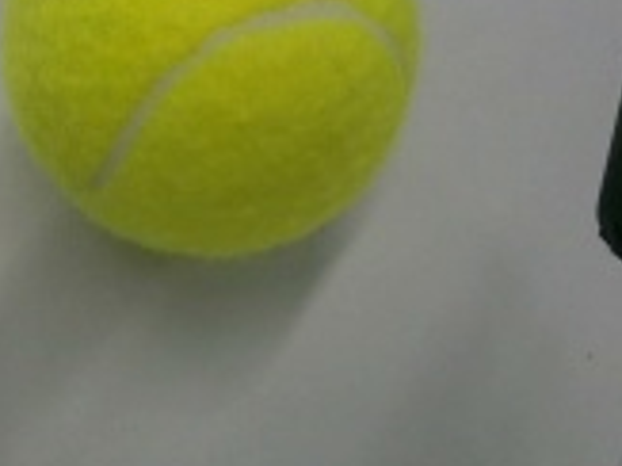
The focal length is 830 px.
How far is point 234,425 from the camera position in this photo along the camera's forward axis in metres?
0.150

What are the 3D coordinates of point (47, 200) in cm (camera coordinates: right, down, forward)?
(-4.9, -0.6, 15.0)

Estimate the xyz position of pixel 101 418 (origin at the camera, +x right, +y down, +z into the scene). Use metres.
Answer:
(-0.036, 0.032, 0.142)

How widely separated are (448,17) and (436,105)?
2.4cm

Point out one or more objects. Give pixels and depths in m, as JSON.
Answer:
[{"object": "yellow tennis ball", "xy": [211, 47], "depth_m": 0.105}]

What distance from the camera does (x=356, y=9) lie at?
11.3cm

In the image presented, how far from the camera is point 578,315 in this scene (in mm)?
181

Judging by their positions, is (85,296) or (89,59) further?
(85,296)

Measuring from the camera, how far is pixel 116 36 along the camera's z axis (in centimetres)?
10.5

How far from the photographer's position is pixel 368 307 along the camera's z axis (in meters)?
0.165

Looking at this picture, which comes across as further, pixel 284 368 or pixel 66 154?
pixel 284 368

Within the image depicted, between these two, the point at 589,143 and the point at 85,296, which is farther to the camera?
the point at 589,143

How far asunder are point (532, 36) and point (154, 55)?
122 mm

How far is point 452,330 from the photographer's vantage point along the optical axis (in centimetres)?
17.0

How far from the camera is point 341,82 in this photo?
0.371ft

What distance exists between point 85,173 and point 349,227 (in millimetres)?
66

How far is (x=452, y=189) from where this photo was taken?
7.07 inches
